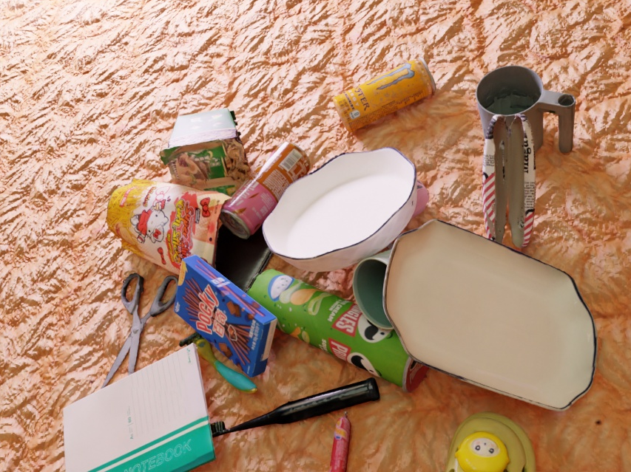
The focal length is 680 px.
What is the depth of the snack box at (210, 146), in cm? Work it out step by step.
Endpoints: (160, 156), (246, 156)
Actual size: about 12.7 cm
Apparent size = 246 - 160 = 86 px
Distance from the camera = focal length * actual size / apparent size = 680 * 12.7 / 86 = 100.4 cm
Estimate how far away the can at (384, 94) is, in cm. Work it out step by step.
Endpoints: (339, 116), (431, 73)
Actual size: about 15.0 cm
Apparent size = sqrt((431 - 339)^2 + (116 - 73)^2) = 102 px
Distance from the camera = focal length * actual size / apparent size = 680 * 15.0 / 102 = 100.0 cm
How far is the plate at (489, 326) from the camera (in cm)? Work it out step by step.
Endpoints: (384, 273), (596, 357)
Actual size: about 24.0 cm
Apparent size = sqrt((596 - 384)^2 + (357 - 273)^2) = 228 px
Distance from the camera = focal length * actual size / apparent size = 680 * 24.0 / 228 = 71.6 cm
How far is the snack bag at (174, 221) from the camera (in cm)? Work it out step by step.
Endpoints: (107, 211), (217, 237)
Actual size: about 15.9 cm
Apparent size = sqrt((217 - 107)^2 + (237 - 211)^2) = 113 px
Distance from the camera = focal length * actual size / apparent size = 680 * 15.9 / 113 = 95.7 cm
